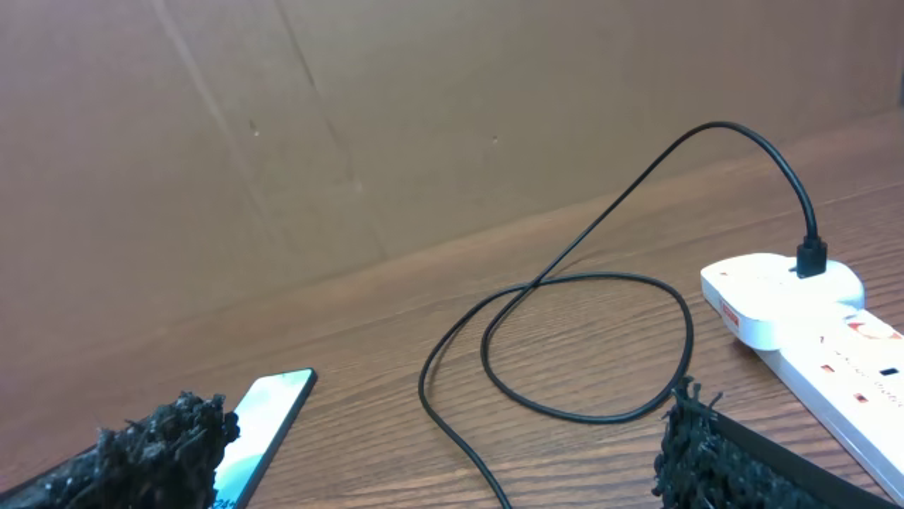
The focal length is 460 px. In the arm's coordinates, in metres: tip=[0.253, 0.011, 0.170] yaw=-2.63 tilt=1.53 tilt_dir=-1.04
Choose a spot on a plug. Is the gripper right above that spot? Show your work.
Plug: at (810, 258)
Going straight down, the gripper lands: below the image
Error right in the image ≈ 0.184 m
Error up in the image ≈ 0.170 m
Image right, in the arm's axes = (cos(yaw), sin(yaw)) = (cos(-2.63), sin(-2.63)) = (-0.872, -0.490)
Image up, in the arm's axes = (-sin(yaw), cos(yaw)) = (0.490, -0.872)
Move = error right · image right + error up · image up = 0.184 · (-0.872, -0.490) + 0.170 · (0.490, -0.872) = (-0.077, -0.238) m
Target = tip + move = (0.253, 0.011) + (-0.077, -0.238) = (0.176, -0.227) m
Length of the move = √((-0.077)² + (-0.238)²) = 0.250 m
Lined up (within 0.02 m)? 0.250 ≥ 0.02, so no
